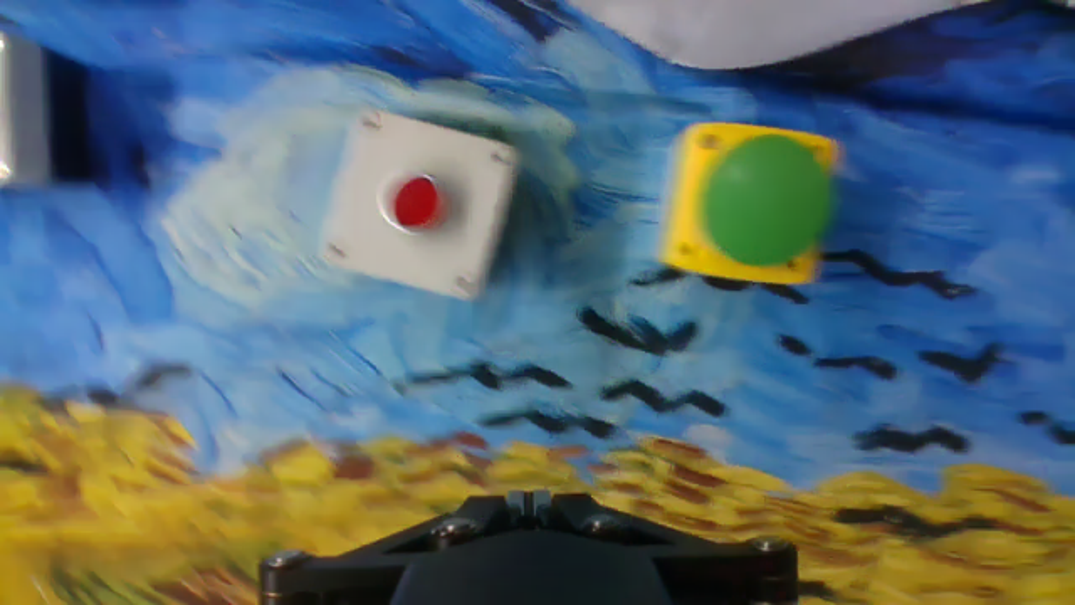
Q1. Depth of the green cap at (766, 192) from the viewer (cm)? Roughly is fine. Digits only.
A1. 35

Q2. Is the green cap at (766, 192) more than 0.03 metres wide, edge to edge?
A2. yes

